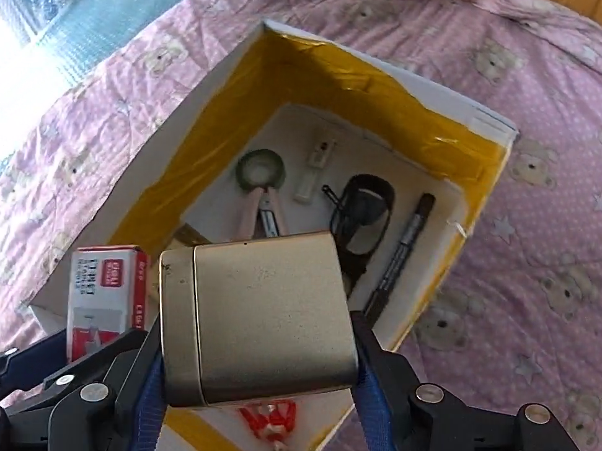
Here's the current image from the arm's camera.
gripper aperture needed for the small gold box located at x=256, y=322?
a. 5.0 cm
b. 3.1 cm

a

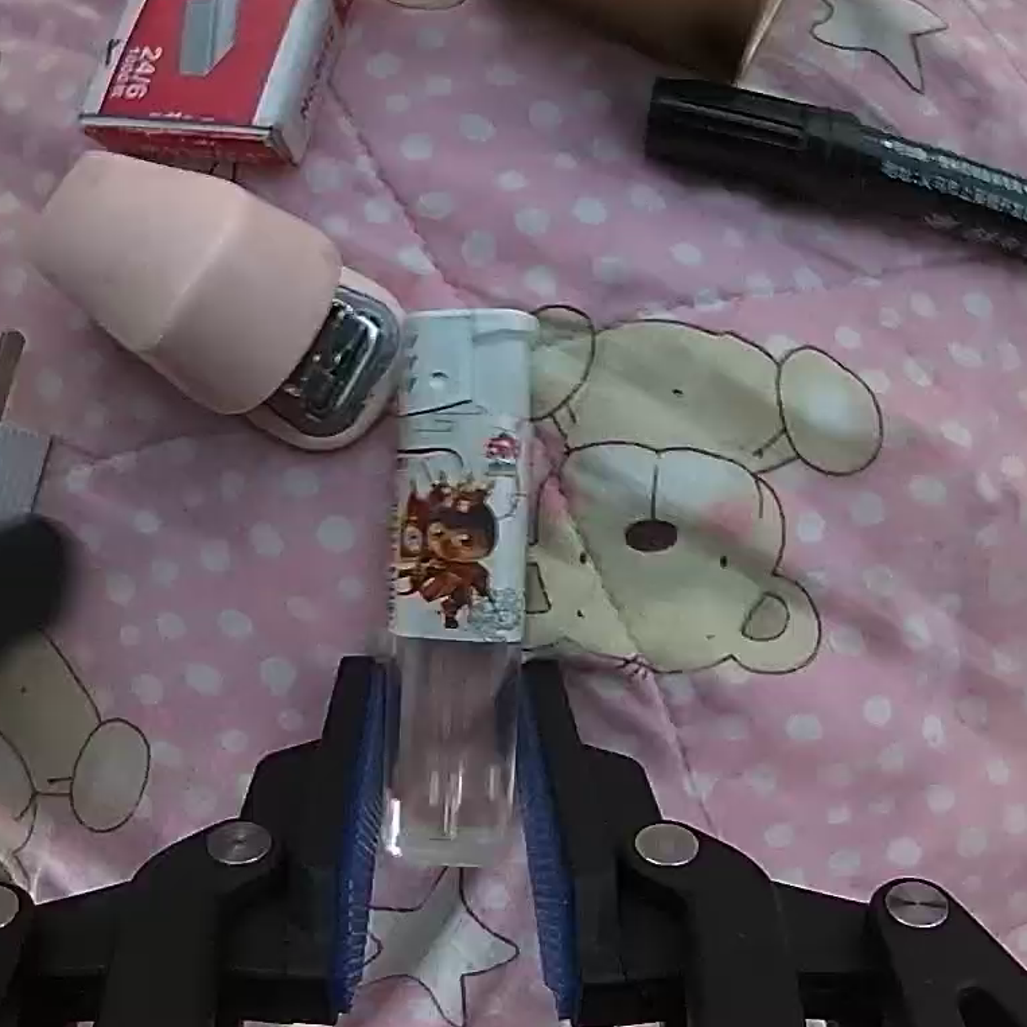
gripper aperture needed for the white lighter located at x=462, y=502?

1.8 cm.

